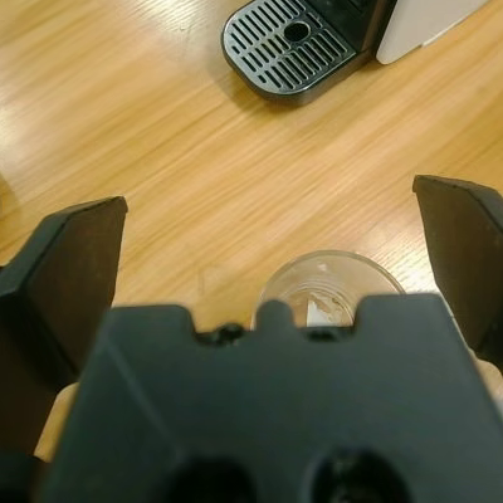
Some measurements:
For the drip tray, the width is 0.084 metres.
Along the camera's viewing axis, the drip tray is 0.267 metres out.
